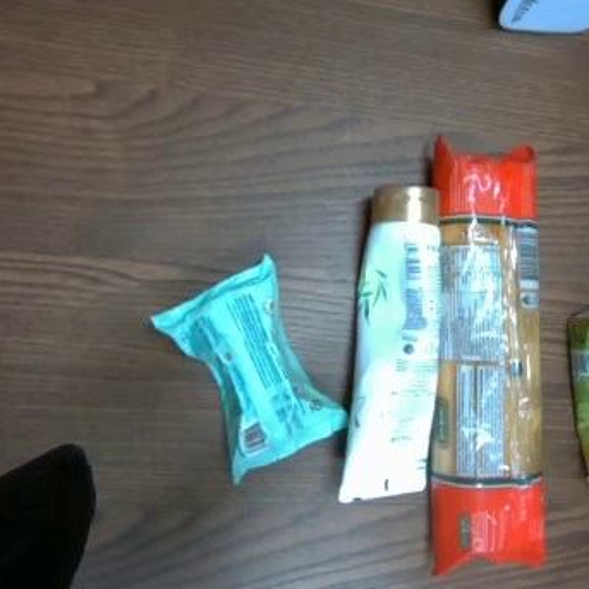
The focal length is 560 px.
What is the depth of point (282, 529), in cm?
37.9
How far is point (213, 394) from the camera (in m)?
0.378
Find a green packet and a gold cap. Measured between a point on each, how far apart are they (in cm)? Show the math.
Green packet: pixel (224, 328), depth ≈ 35.7 cm
Gold cap: pixel (402, 203), depth ≈ 37.6 cm
Offset across the image ≈ 14.2 cm
Depth offset = 37.6 − 35.7 = 1.9 cm
Total distance = √(offset across the image² + depth offset²) = √(14.2² + 1.9²) = 14.3 cm
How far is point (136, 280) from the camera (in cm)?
37.5
